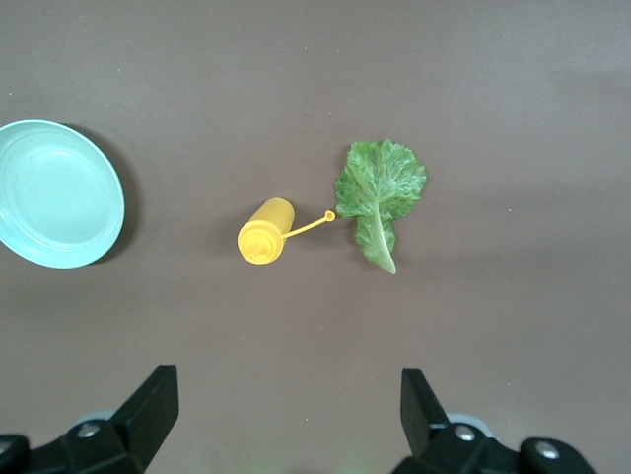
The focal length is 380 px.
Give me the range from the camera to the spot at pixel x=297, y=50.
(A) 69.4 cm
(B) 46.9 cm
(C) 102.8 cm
(B)
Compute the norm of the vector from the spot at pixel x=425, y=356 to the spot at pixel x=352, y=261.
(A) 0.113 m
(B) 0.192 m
(B)
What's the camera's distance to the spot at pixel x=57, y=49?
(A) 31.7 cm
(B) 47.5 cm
(B)
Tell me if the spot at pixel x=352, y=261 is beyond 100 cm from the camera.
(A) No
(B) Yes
(A)
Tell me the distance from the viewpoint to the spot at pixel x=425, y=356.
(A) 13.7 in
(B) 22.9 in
(B)
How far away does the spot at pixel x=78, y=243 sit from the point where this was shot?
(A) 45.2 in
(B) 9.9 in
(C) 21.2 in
(C)
